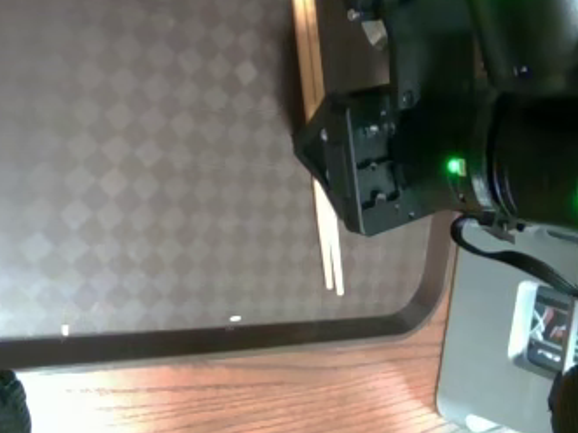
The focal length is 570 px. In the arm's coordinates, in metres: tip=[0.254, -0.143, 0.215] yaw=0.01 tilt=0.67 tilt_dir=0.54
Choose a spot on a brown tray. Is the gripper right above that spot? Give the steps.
Brown tray: at (14, 173)
Going straight down, the gripper lands at: (27, 213)
Offset right in the image ≈ -0.005 m
Offset up in the image ≈ 0.020 m
Image right, in the arm's axes = (cos(yaw), sin(yaw)) = (cos(0.01), sin(0.01)) = (1.000, 0.010)
Image up, in the arm's axes = (-sin(yaw), cos(yaw)) = (-0.010, 1.000)
Move = offset right × image right + offset up × image up = -0.005 × (1.000, 0.010) + 0.020 × (-0.010, 1.000) = (-0.005, 0.020) m
Target = tip + move = (0.254, -0.143) + (-0.005, 0.020) = (0.249, -0.123) m
Length of the move = √((-0.005)² + 0.020²) = 0.021 m
Lined up (within 0.02 m)? 0.021 ≥ 0.02, so no
